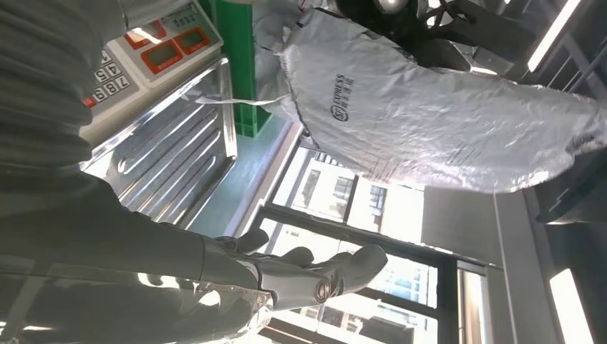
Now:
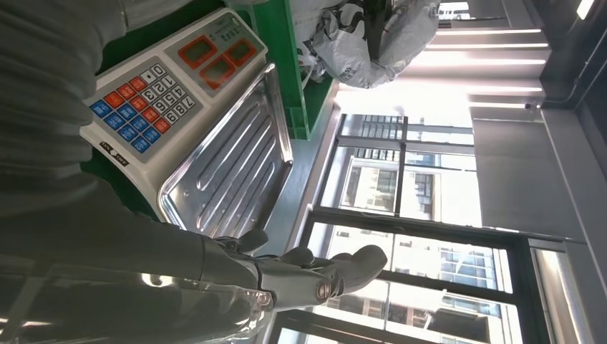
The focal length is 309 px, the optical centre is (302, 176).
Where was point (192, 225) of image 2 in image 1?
hidden
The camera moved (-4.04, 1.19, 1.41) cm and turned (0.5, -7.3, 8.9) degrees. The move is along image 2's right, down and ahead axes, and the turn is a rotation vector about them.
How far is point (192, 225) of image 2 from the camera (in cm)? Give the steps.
In image 1: hidden, so can't triangulate
Depth ≈ 37.0 cm
